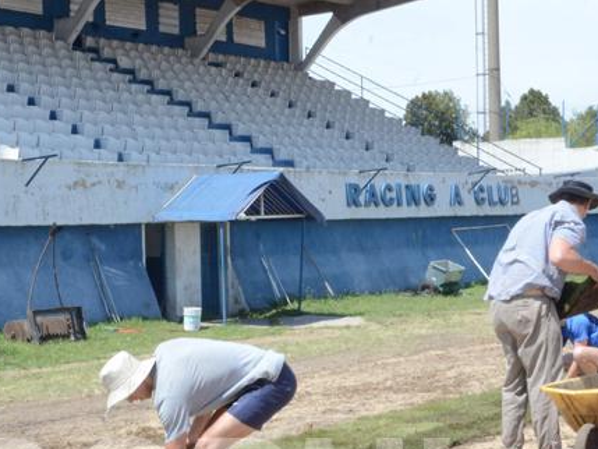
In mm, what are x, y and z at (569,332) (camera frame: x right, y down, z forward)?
(2043, 821, 8965)

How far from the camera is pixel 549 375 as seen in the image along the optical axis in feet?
27.5

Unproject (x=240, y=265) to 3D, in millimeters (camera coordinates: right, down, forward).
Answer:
(-1189, 835, 23709)

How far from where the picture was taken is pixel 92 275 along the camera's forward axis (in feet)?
67.3

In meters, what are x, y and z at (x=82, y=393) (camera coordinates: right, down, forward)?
(-2.46, 1.93, 13.16)

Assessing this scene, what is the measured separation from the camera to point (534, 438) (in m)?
9.85

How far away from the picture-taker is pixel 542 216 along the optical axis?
844cm

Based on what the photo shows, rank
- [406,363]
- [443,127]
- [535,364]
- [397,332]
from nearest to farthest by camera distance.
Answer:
[535,364], [406,363], [397,332], [443,127]

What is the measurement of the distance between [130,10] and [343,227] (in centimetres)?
1112

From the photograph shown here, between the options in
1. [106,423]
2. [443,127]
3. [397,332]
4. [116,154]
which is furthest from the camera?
[443,127]

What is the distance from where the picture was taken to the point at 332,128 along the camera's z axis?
3505 cm

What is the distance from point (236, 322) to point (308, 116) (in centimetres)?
1463

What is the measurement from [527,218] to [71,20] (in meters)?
24.0

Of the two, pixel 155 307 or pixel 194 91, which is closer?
pixel 155 307

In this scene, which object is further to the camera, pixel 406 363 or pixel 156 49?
pixel 156 49

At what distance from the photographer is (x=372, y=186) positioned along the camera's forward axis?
89.7ft

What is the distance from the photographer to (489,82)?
47.7 m

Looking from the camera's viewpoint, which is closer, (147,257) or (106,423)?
(106,423)

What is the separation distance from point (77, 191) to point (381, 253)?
9733 mm

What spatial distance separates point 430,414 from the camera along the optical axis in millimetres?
10970

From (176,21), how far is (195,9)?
104 cm

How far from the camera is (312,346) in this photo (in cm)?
1750

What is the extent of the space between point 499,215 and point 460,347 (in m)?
16.2
